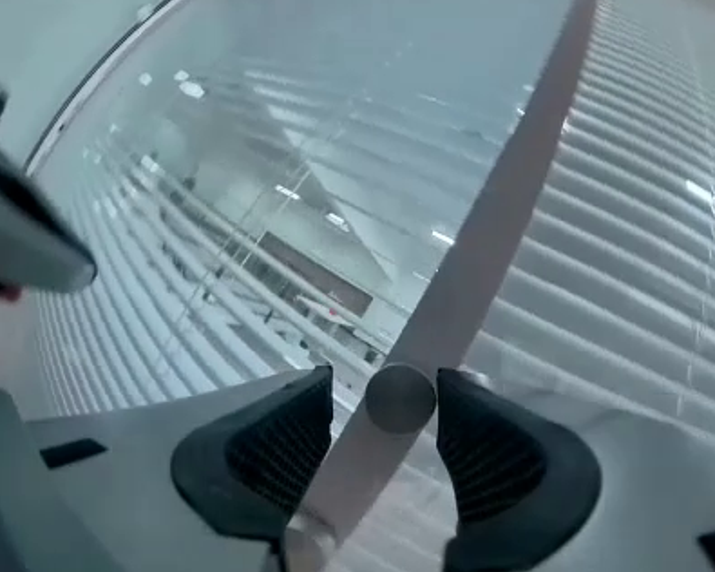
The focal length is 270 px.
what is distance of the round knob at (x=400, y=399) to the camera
about 11.2 cm
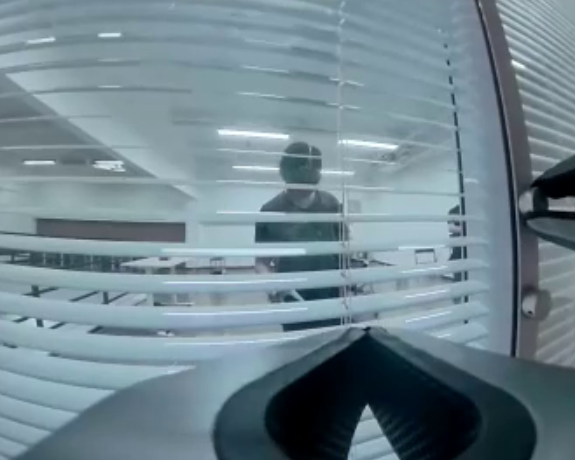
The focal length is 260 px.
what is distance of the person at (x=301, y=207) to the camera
about 18.4 cm
